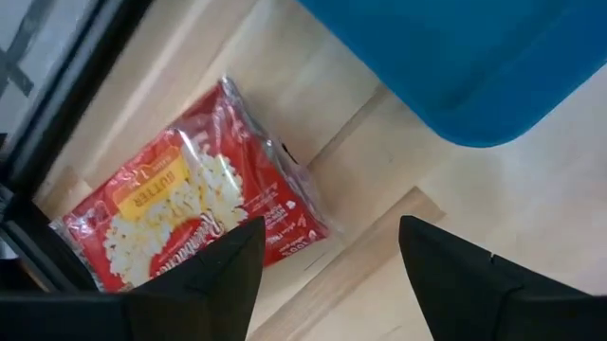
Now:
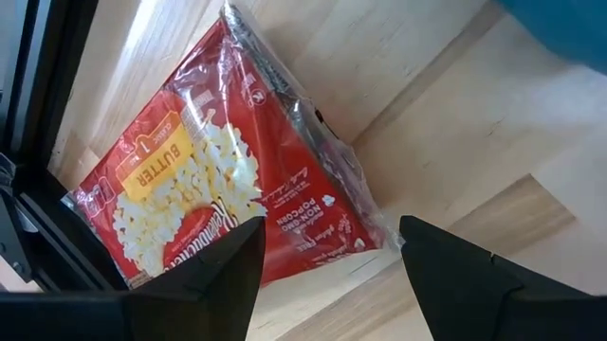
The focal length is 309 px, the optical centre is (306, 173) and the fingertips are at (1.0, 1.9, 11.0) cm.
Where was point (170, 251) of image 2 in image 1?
[156, 262]
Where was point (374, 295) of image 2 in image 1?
[323, 285]
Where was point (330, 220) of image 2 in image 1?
[292, 218]
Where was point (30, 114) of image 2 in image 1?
[38, 150]
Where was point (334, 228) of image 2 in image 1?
[295, 224]
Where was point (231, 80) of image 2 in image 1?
[224, 124]
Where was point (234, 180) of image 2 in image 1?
[223, 193]
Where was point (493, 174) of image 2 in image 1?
[395, 186]
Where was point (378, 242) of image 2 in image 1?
[326, 232]
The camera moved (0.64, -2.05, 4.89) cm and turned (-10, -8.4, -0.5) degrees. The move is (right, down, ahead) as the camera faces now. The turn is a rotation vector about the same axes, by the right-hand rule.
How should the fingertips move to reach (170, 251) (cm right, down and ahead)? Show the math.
In image 1: (156, 262)
Lens distortion: small
With the camera's turn undone = (156, 262) rotated by (10, 8.4, 0.5) degrees = (212, 201)
Disparity in y = 201 - 251 = -50 px
Pixels from centre = 201 - 173 = 28 px
Depth = (focal length * move down - pixels from centre * move ahead) / disparity = (309 * (-2.05) - 28 * 4.89) / (-50) = (-633.45 - 136.92) / (-50) = -770.37 / (-50) = 15.4 cm
Right of the camera = (x - centre x) * depth / focal length = (170 - 306) * 15.4 / 309 = -6.8 cm
Down from the camera = (y - centre y) * depth / focal length = (251 - 173) * 15.4 / 309 = 3.9 cm
Offset = (right, down, depth) - fingertips = (-6.8, 3.9, 15.4) - (1.0, 1.9, 11.0) = (-7.8, 2.0, 4.4) cm
Between the fingers? no
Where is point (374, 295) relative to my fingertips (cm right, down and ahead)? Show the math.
In image 1: (323, 285)
Lens distortion: small
With the camera's turn undone = (323, 285) rotated by (10, 8.4, 0.5) degrees = (367, 229)
Disparity in y = 229 - 295 = -66 px
Pixels from centre = 229 - 173 = 56 px
Depth = (focal length * move down - pixels from centre * move ahead) / disparity = (309 * (-2.05) - 56 * 4.89) / (-66) = (-633.45 - 273.84) / (-66) = -907.29 / (-66) = 13.7 cm
Right of the camera = (x - centre x) * depth / focal length = (374 - 306) * 13.7 / 309 = 3.0 cm
Down from the camera = (y - centre y) * depth / focal length = (295 - 173) * 13.7 / 309 = 5.4 cm
Offset = (right, down, depth) - fingertips = (3.0, 5.4, 13.7) - (1.0, 1.9, 11.0) = (2.0, 3.5, 2.7) cm
Between the fingers? no
